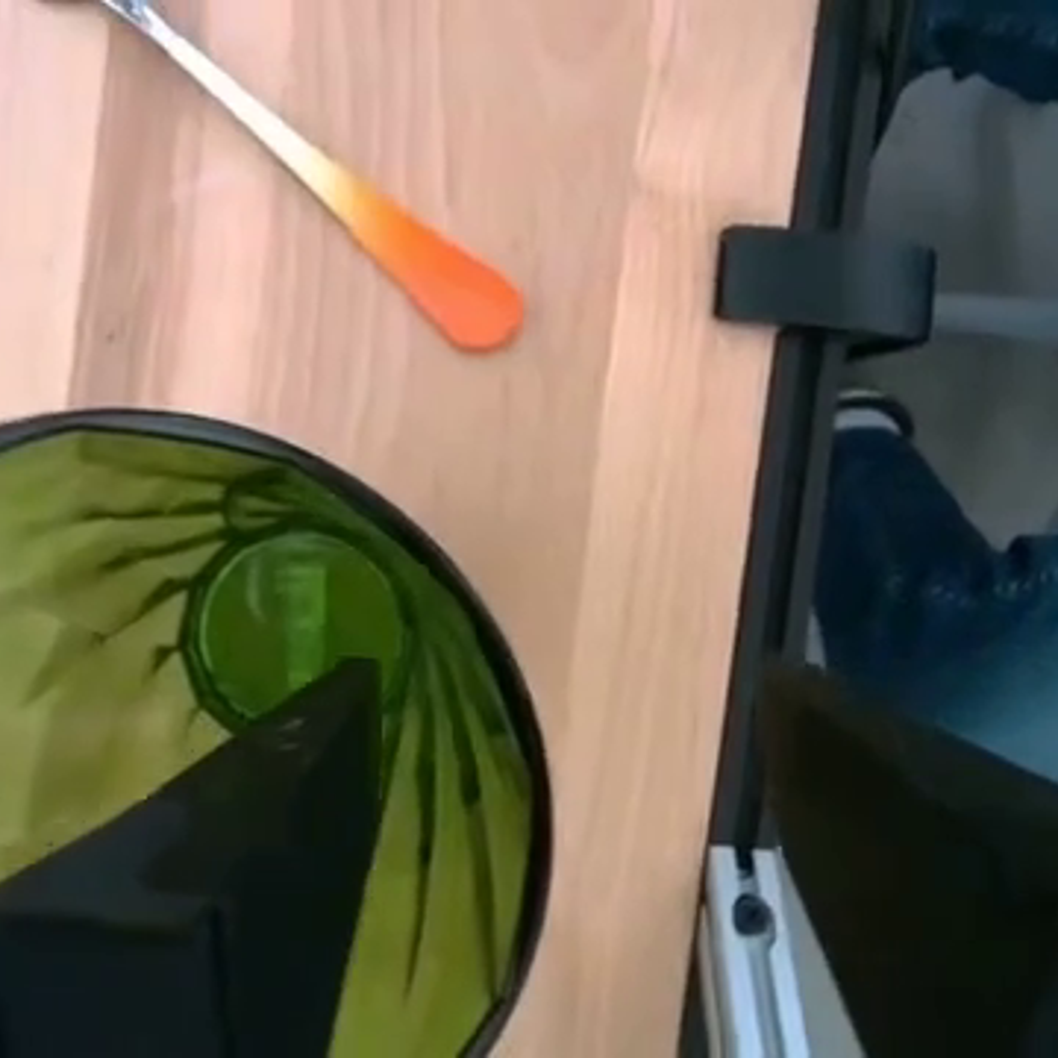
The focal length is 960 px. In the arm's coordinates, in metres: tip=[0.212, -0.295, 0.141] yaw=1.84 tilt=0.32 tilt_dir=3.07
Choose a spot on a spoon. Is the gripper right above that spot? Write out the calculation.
Spoon: at (465, 298)
Where the gripper would land: (459, 575)
Gap right in the image ≈ 0.002 m
Gap up in the image ≈ 0.078 m
Image right, in the arm's axes = (cos(yaw), sin(yaw)) = (cos(1.84), sin(1.84)) = (-0.266, 0.964)
Image up, in the arm's axes = (-sin(yaw), cos(yaw)) = (-0.964, -0.266)
Move = gap right · image right + gap up · image up = 0.002 · (-0.266, 0.964) + 0.078 · (-0.964, -0.266) = (-0.076, -0.019) m
Goal = tip + move = (0.212, -0.295) + (-0.076, -0.019) = (0.136, -0.314) m
Length of the move = √((-0.076)² + (-0.019)²) = 0.078 m
Lined up (within 0.02 m)? 0.078 ≥ 0.02, so no
